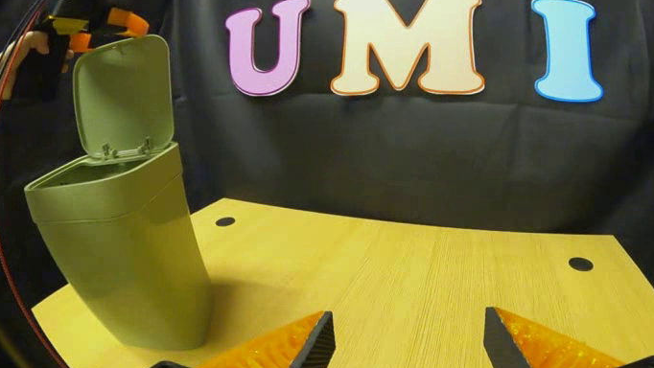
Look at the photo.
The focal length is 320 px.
> Which lies at a shorter distance from the camera: the surface at x=390, y=152 or the surface at x=527, y=292?
the surface at x=527, y=292
> Next: the wooden table near x=420, y=278 or the surface at x=201, y=318, which is closer to the camera?
the surface at x=201, y=318
> Estimate depth: the surface at x=412, y=11.
approx. 58.7 centimeters
> Now find how far the wooden table near x=420, y=278 is from the surface at x=504, y=253.
approx. 19.2 centimeters
> Identify the one closer to the camera: the surface at x=599, y=193 or the surface at x=497, y=279.
the surface at x=497, y=279
> Distance between the surface at x=497, y=279 and the surface at x=390, y=152 please
approx. 38.7 centimeters
> Guess how far the surface at x=504, y=253 is from the lens.
approx. 52.5 centimeters
